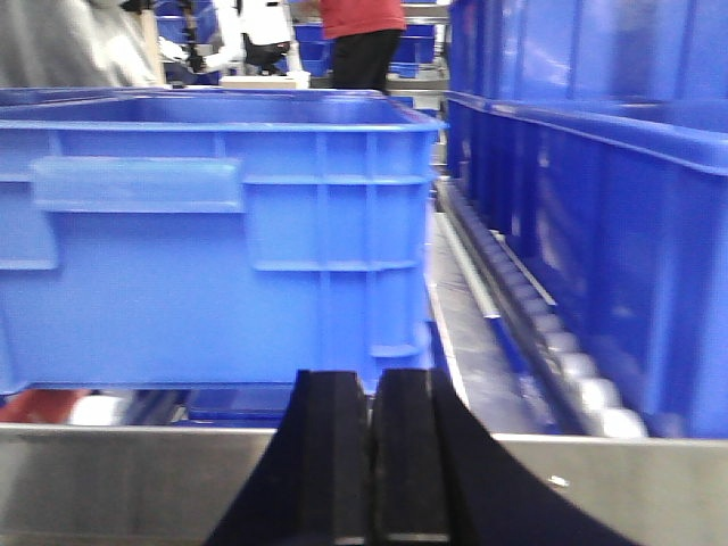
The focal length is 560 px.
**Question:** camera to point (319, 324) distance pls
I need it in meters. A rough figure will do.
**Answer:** 0.33

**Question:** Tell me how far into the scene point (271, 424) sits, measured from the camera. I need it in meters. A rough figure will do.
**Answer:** 0.35

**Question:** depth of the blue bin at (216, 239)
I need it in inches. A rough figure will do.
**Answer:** 12

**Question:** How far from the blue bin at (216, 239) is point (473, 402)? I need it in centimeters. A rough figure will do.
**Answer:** 17

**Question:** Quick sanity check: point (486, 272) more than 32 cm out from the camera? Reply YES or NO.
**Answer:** YES

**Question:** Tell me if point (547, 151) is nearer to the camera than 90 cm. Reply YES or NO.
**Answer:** YES

